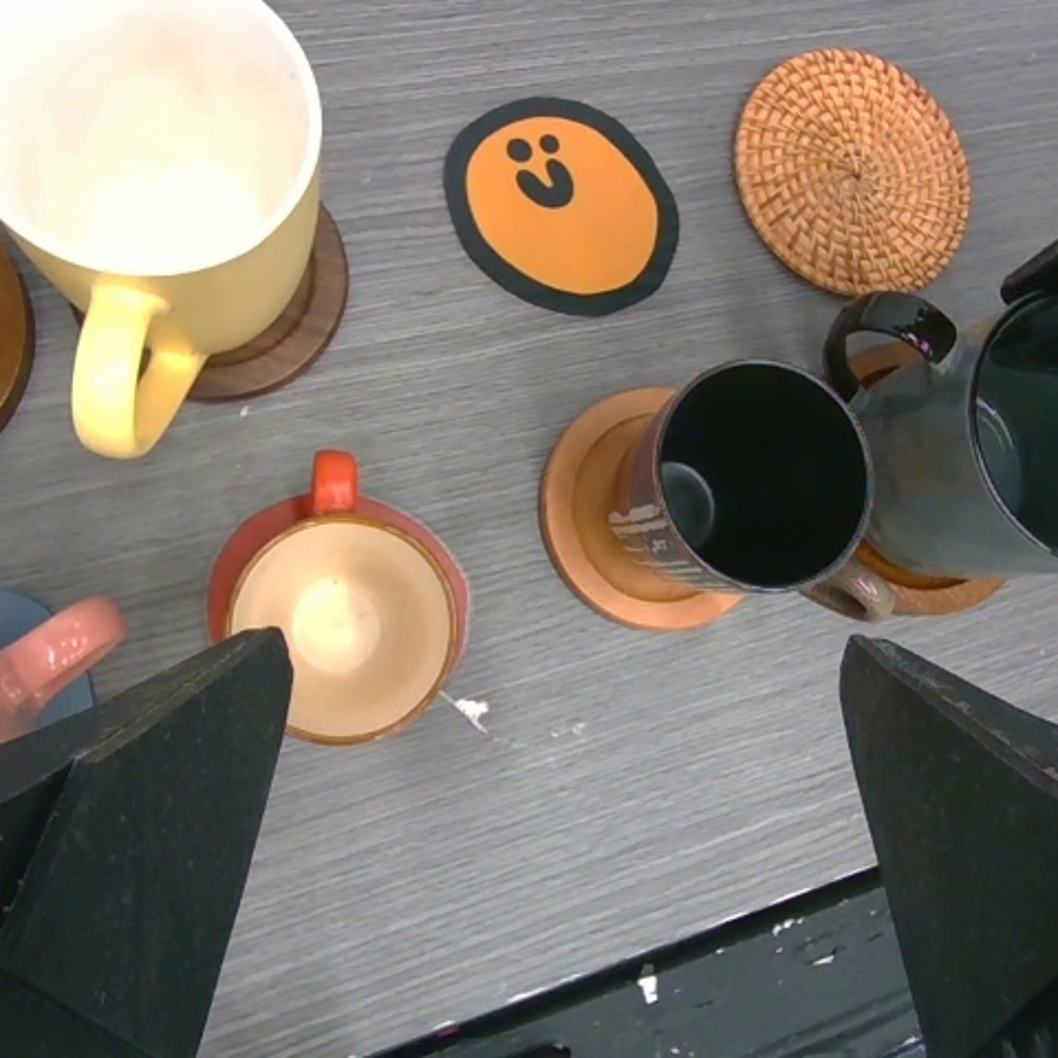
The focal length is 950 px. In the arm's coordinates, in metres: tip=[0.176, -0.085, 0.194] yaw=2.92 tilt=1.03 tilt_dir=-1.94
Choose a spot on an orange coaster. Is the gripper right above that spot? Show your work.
Orange coaster: at (616, 585)
Spot straight below the gripper: (453, 654)
Error right in the picture ~ 0.064 m
Error up in the picture ~ 0.025 m
Picture right, in the arm's axes = (cos(yaw), sin(yaw)) = (cos(2.92), sin(2.92)) = (-0.976, 0.220)
Picture up, in the arm's axes = (-sin(yaw), cos(yaw)) = (-0.220, -0.976)
Move = error right * picture right + error up * picture up = 0.064 * (-0.976, 0.220) + 0.025 * (-0.220, -0.976) = (-0.068, -0.010) m
Target = tip + move = (0.176, -0.085) + (-0.068, -0.010) = (0.108, -0.095) m
Length of the move = sqrt((-0.068)**2 + (-0.010)**2) = 0.069 m
Lined up (within 0.02 m)? 0.069 >= 0.02, so no
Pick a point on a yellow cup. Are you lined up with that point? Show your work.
Yellow cup: at (135, 104)
Spot straight below the gripper: (453, 654)
Error right in the picture ~ -0.094 m
Error up in the picture ~ 0.152 m
Picture right, in the arm's axes = (cos(yaw), sin(yaw)) = (cos(2.92), sin(2.92)) = (-0.976, 0.220)
Picture up, in the arm's axes = (-sin(yaw), cos(yaw)) = (-0.220, -0.976)
Move = error right * picture right + error up * picture up = -0.094 * (-0.976, 0.220) + 0.152 * (-0.220, -0.976) = (0.058, -0.169) m
Target = tip + move = (0.176, -0.085) + (0.058, -0.169) = (0.234, -0.254) m
Length of the move = sqrt(0.058**2 + (-0.169)**2) = 0.179 m
Lined up (within 0.02 m)? 0.179 >= 0.02, so no
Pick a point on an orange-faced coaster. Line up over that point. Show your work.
Orange-faced coaster: at (563, 208)
Spot straight below the gripper: (453, 654)
Error right in the picture ~ 0.045 m
Error up in the picture ~ 0.166 m
Picture right, in the arm's axes = (cos(yaw), sin(yaw)) = (cos(2.92), sin(2.92)) = (-0.976, 0.220)
Picture up, in the arm's axes = (-sin(yaw), cos(yaw)) = (-0.220, -0.976)
Move = error right * picture right + error up * picture up = 0.045 * (-0.976, 0.220) + 0.166 * (-0.220, -0.976) = (-0.080, -0.152) m
Target = tip + move = (0.176, -0.085) + (-0.080, -0.152) = (0.096, -0.237) m
Length of the move = sqrt((-0.080)**2 + (-0.152)**2) = 0.172 m
Lined up before moving (within 0.02 m)? 0.172 >= 0.02, so no
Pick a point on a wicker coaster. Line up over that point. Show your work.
Wicker coaster: at (849, 148)
Spot straight below the gripper: (453, 654)
Error right in the picture ~ 0.164 m
Error up in the picture ~ 0.206 m
Picture right, in the arm's axes = (cos(yaw), sin(yaw)) = (cos(2.92), sin(2.92)) = (-0.976, 0.220)
Picture up, in the arm's axes = (-sin(yaw), cos(yaw)) = (-0.220, -0.976)
Move = error right * picture right + error up * picture up = 0.164 * (-0.976, 0.220) + 0.206 * (-0.220, -0.976) = (-0.205, -0.165) m
Target = tip + move = (0.176, -0.085) + (-0.205, -0.165) = (-0.029, -0.250) m
Length of the move = sqrt((-0.205)**2 + (-0.165)**2) = 0.263 m
Lined up before moving (within 0.02 m)? 0.263 >= 0.02, so no
